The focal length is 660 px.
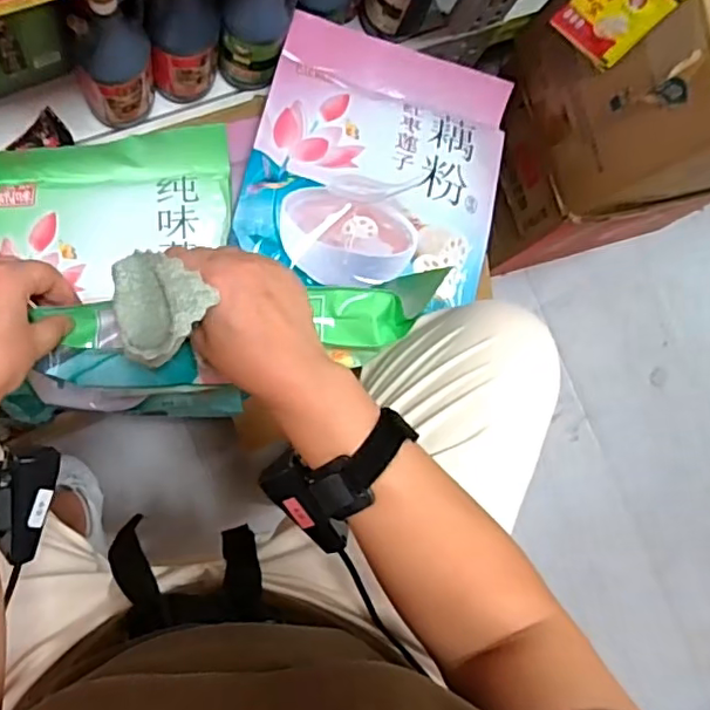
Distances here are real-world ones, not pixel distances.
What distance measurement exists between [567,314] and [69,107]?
0.797 metres

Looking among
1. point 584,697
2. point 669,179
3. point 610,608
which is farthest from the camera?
point 610,608

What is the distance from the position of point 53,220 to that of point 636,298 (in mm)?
901

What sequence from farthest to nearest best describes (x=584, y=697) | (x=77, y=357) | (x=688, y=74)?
(x=688, y=74) > (x=77, y=357) > (x=584, y=697)

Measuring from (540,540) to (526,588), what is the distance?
29.61 inches

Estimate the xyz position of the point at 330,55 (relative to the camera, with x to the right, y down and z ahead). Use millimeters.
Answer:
(-34, -355, 807)

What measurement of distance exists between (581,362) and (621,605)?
1.252 feet

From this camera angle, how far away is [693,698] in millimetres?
1056

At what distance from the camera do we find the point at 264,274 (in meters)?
0.416

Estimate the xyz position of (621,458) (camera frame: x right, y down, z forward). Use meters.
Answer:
(0.410, 0.167, 1.109)

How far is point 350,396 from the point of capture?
41.0 cm

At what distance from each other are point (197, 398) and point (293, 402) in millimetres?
321

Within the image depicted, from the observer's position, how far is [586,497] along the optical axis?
110.2 cm

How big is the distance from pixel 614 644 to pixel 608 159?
727 mm

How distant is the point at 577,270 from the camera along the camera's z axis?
111.1cm

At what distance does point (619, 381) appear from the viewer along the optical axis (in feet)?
3.674

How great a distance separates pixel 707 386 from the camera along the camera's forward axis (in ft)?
3.708

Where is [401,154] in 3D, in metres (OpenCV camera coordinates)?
(0.046, -0.223, 0.764)

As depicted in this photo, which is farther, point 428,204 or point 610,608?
point 610,608

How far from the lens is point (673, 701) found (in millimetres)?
1048

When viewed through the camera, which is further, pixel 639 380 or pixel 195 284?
pixel 639 380

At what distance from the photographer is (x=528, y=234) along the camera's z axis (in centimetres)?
91.7
